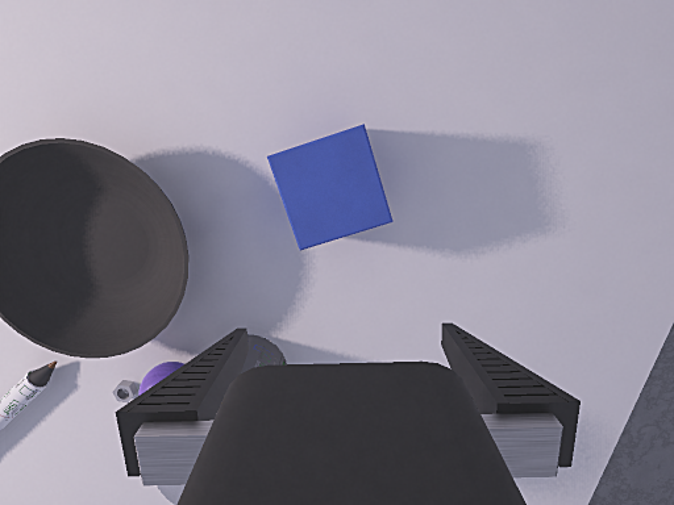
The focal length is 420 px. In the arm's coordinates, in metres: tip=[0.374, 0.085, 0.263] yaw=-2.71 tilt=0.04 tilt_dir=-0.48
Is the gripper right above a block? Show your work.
Block: at (331, 187)
Where the gripper would land: (347, 233)
Error right in the picture: about -0.009 m
Error up in the picture: about 0.042 m
Picture right, in the arm's axes = (cos(yaw), sin(yaw)) = (cos(-2.71), sin(-2.71)) = (-0.908, -0.418)
Picture up, in the arm's axes = (-sin(yaw), cos(yaw)) = (0.418, -0.908)
Move = error right * picture right + error up * picture up = -0.009 * (-0.908, -0.418) + 0.042 * (0.418, -0.908) = (0.026, -0.034) m
New position = tip + move = (0.374, 0.085) + (0.026, -0.034) = (0.400, 0.051) m
Length of the move = sqrt(0.026^2 + (-0.034)^2) = 0.043 m
Lined up (within 0.02 m)? 0.043 >= 0.02, so no
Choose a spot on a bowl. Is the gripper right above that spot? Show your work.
Bowl: at (86, 249)
Where the gripper would land: (347, 233)
Error right in the picture: about -0.208 m
Error up in the picture: about -0.008 m
Picture right, in the arm's axes = (cos(yaw), sin(yaw)) = (cos(-2.71), sin(-2.71)) = (-0.908, -0.418)
Picture up, in the arm's axes = (-sin(yaw), cos(yaw)) = (0.418, -0.908)
Move = error right * picture right + error up * picture up = -0.208 * (-0.908, -0.418) + (-0.008) * (0.418, -0.908) = (0.186, 0.094) m
New position = tip + move = (0.374, 0.085) + (0.186, 0.094) = (0.560, 0.179) m
Length of the move = sqrt(0.186^2 + 0.094^2) = 0.208 m
Lined up (within 0.02 m)? 0.208 >= 0.02, so no
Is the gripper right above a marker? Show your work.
Marker: at (24, 392)
Where the gripper would land: (347, 233)
Error right in the picture: about -0.272 m
Error up in the picture: about -0.127 m
Picture right, in the arm's axes = (cos(yaw), sin(yaw)) = (cos(-2.71), sin(-2.71)) = (-0.908, -0.418)
Picture up, in the arm's axes = (-sin(yaw), cos(yaw)) = (0.418, -0.908)
Move = error right * picture right + error up * picture up = -0.272 * (-0.908, -0.418) + (-0.127) * (0.418, -0.908) = (0.194, 0.229) m
New position = tip + move = (0.374, 0.085) + (0.194, 0.229) = (0.568, 0.314) m
Length of the move = sqrt(0.194^2 + 0.229^2) = 0.300 m
Lined up (within 0.02 m)? 0.300 >= 0.02, so no
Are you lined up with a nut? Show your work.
Nut: at (121, 393)
Where the gripper would land: (347, 233)
Error right in the picture: about -0.199 m
Error up in the picture: about -0.137 m
Picture right, in the arm's axes = (cos(yaw), sin(yaw)) = (cos(-2.71), sin(-2.71)) = (-0.908, -0.418)
Picture up, in the arm's axes = (-sin(yaw), cos(yaw)) = (0.418, -0.908)
Move = error right * picture right + error up * picture up = -0.199 * (-0.908, -0.418) + (-0.137) * (0.418, -0.908) = (0.123, 0.208) m
New position = tip + move = (0.374, 0.085) + (0.123, 0.208) = (0.497, 0.293) m
Length of the move = sqrt(0.123^2 + 0.208^2) = 0.242 m
Lined up (within 0.02 m)? 0.242 >= 0.02, so no
